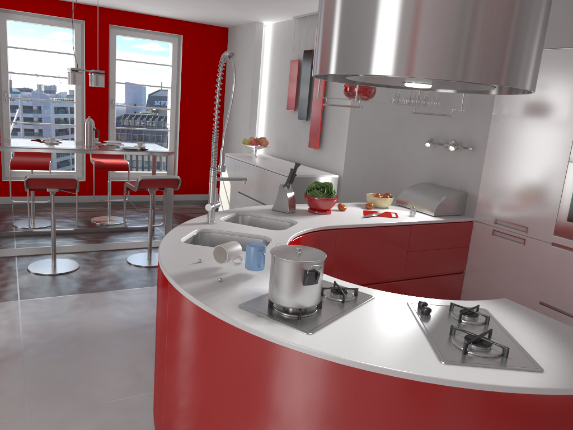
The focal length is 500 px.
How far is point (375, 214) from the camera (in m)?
3.375
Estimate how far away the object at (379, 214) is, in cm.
342.2
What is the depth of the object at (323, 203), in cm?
331.7
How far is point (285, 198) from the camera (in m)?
3.201
